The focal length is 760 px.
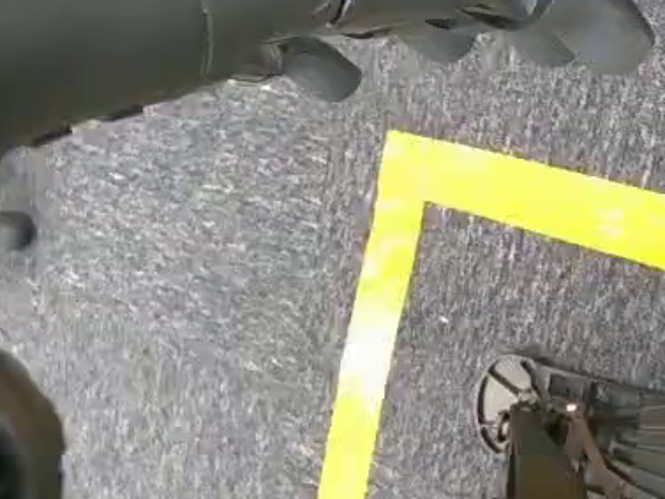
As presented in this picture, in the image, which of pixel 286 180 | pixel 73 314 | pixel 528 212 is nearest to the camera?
pixel 528 212

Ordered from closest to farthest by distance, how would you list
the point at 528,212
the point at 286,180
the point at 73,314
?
the point at 528,212 < the point at 286,180 < the point at 73,314

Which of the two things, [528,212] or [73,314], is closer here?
[528,212]

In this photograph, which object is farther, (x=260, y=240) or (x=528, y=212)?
(x=260, y=240)

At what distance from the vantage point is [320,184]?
74.2 centimetres

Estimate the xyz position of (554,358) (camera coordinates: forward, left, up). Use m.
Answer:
(0.590, -0.180, -0.088)

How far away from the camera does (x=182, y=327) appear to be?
34.41 inches

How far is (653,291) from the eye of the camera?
540 mm

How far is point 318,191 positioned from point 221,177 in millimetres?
132

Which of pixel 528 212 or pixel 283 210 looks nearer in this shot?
pixel 528 212

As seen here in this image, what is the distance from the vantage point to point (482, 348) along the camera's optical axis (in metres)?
0.63

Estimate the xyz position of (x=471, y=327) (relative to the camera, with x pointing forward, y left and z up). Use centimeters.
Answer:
(63.9, -12.0, -6.7)

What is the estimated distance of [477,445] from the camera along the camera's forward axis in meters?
0.65

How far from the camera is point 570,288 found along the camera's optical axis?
58.1 centimetres

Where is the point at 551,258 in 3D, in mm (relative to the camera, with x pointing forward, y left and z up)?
(590, -176, -7)

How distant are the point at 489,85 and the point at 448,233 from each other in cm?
12.9

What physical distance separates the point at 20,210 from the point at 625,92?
2.565ft

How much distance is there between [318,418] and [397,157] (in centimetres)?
27.2

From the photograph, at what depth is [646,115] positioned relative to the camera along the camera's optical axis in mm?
541

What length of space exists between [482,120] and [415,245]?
12.5cm

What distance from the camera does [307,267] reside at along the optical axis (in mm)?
757

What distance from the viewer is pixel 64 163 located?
988mm

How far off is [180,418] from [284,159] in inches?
12.86
